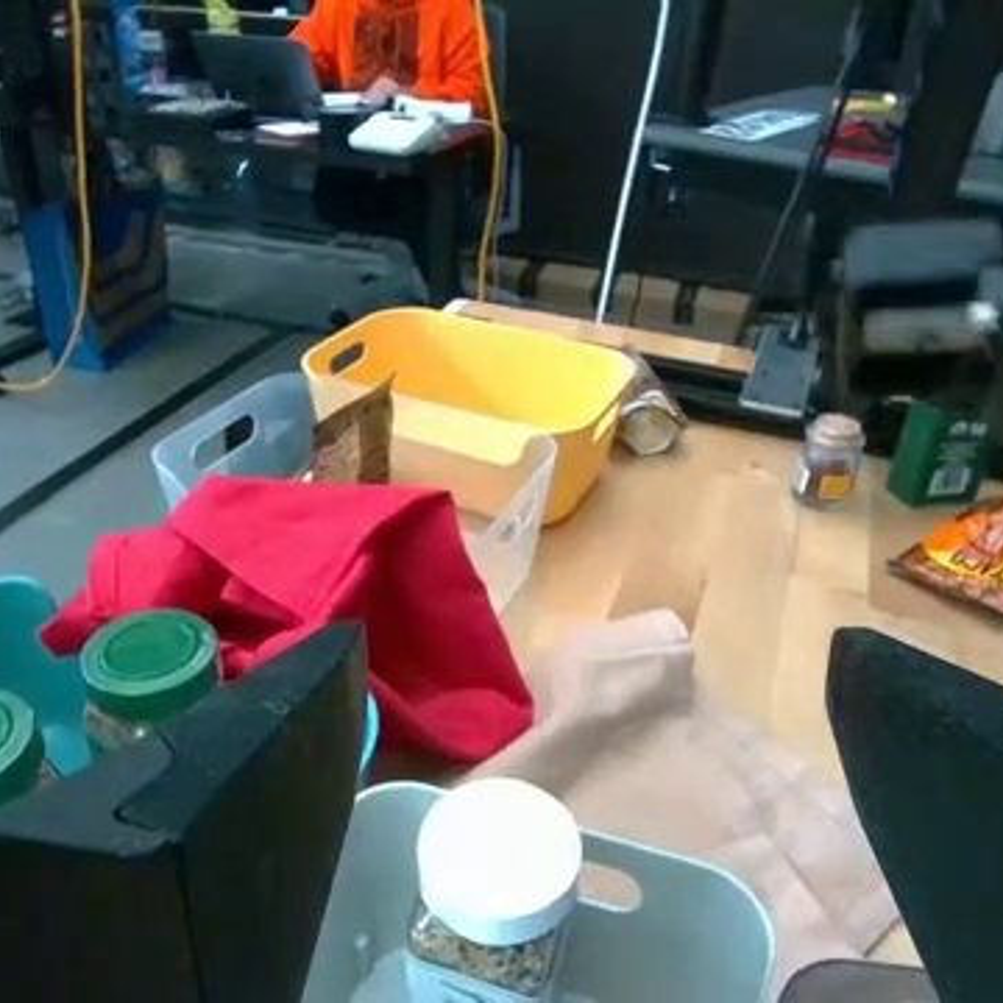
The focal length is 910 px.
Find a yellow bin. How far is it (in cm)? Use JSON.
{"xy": [527, 377], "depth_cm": 68.7}
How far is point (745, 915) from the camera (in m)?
0.276
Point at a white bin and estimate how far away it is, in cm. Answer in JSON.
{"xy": [249, 441], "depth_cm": 57.5}
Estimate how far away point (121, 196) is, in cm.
302.8
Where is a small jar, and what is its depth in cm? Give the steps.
Location: (497, 851)
Endpoints: (418, 887), (576, 901)
Apparent span = sqrt((576 - 418)^2 + (901 - 887)^2) = 159 px
Physical span ≈ 4.3 cm
Depth = focal length * physical span / apparent span = 910 * 4.3 / 159 = 24.6 cm
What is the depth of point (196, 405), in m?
2.795
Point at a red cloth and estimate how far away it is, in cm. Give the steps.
Location: (280, 555)
Endpoints: (115, 535), (507, 644)
Apparent span = sqrt((507 - 115)^2 + (644 - 535)^2) = 407 px
Physical span ≈ 20.1 cm
Depth = focal length * physical span / apparent span = 910 * 20.1 / 407 = 44.9 cm
